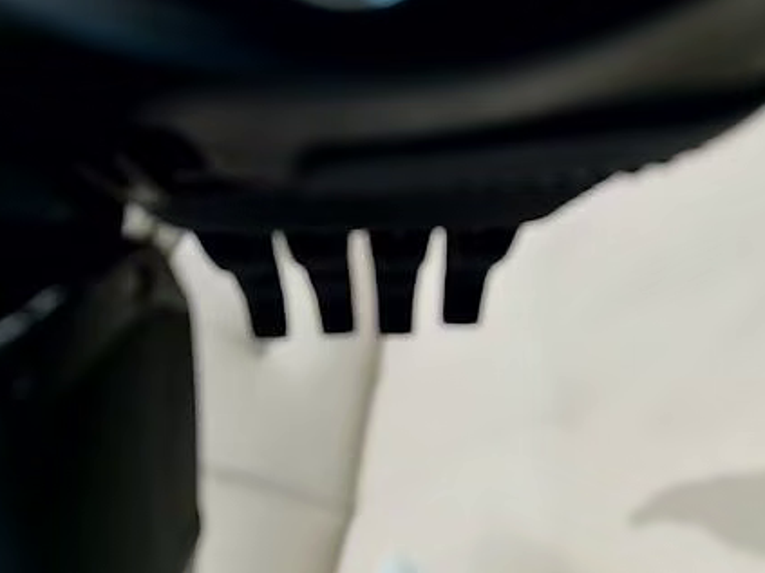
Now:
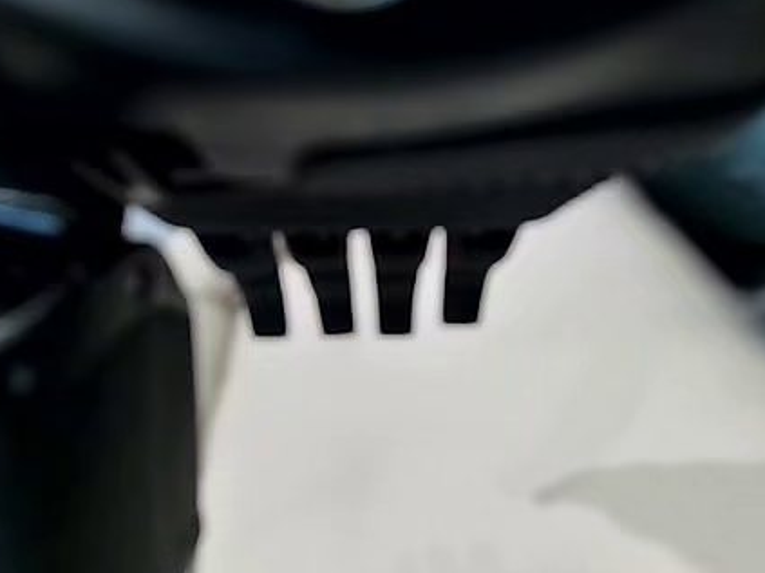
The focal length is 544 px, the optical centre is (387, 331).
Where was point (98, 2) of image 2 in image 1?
on the gripper
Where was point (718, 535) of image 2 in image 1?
out of view
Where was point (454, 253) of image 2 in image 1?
on the gripper
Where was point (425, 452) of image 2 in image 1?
[614, 410]
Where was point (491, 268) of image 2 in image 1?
on the gripper
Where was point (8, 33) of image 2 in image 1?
on the gripper
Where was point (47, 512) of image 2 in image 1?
on the gripper
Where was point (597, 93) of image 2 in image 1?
on the gripper
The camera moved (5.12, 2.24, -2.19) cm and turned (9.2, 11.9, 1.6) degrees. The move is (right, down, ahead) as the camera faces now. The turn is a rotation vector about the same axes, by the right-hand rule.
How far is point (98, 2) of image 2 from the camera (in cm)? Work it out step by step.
Same point in image 1: it moves with the camera, so can't triangulate
Depth by eye ≈ 4.5 cm
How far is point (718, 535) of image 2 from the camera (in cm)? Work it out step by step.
Same point in image 1: out of view, so can't triangulate
Depth by eye ≈ 24.6 cm
